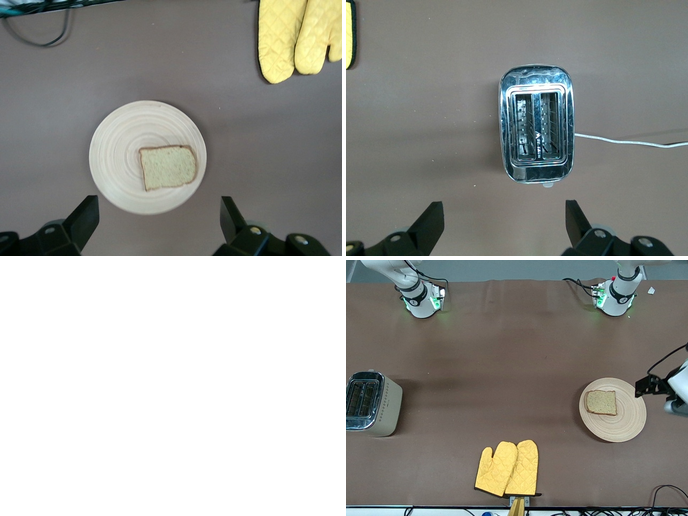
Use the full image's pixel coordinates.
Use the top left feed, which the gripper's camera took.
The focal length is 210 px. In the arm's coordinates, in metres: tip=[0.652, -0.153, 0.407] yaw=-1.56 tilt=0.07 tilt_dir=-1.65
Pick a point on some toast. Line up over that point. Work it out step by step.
Toast: at (168, 167)
Going straight down, the gripper lands at: (158, 139)
Gap right in the image ≈ 0.026 m
Gap up in the image ≈ -0.072 m
Image right, in the arm's axes = (cos(yaw), sin(yaw)) = (cos(-1.56), sin(-1.56)) = (0.011, -1.000)
Image up, in the arm's axes = (-sin(yaw), cos(yaw)) = (1.000, 0.011)
Move = gap right × image right + gap up × image up = 0.026 × (0.011, -1.000) + (-0.072) × (1.000, 0.011) = (-0.072, -0.027) m
New position = tip + move = (0.652, -0.153) + (-0.072, -0.027) = (0.580, -0.180) m
Length of the move = √((-0.072)² + (-0.027)²) = 0.077 m
Lined up to begin with (within 0.02 m)? 0.077 ≥ 0.02, so no
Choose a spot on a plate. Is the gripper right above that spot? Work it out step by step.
Plate: at (117, 155)
Going straight down, the gripper lands at: (158, 139)
Gap right in the image ≈ -0.112 m
Gap up in the image ≈ -0.040 m
Image right, in the arm's axes = (cos(yaw), sin(yaw)) = (cos(-1.56), sin(-1.56)) = (0.011, -1.000)
Image up, in the arm's axes = (-sin(yaw), cos(yaw)) = (1.000, 0.011)
Move = gap right × image right + gap up × image up = -0.112 × (0.011, -1.000) + (-0.040) × (1.000, 0.011) = (-0.041, 0.112) m
New position = tip + move = (0.652, -0.153) + (-0.041, 0.112) = (0.611, -0.041) m
Length of the move = √((-0.041)² + 0.112²) = 0.119 m
Lined up (within 0.02 m)? 0.119 ≥ 0.02, so no
